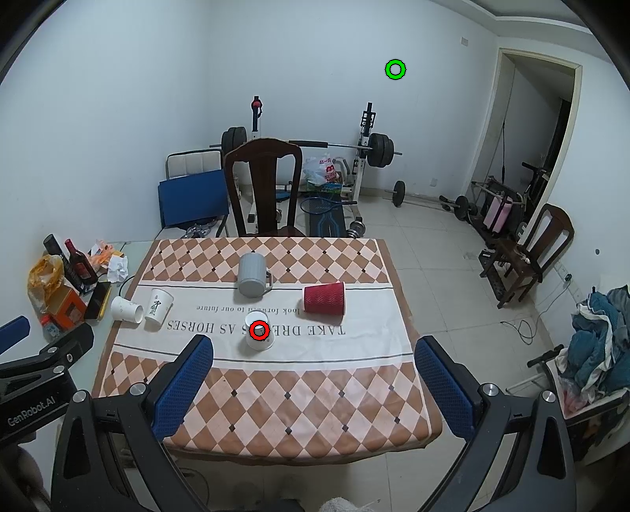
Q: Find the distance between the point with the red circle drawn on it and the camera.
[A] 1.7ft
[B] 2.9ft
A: A
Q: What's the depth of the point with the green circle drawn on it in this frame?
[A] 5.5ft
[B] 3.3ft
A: A
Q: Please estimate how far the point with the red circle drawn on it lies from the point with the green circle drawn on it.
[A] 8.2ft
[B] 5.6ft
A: A
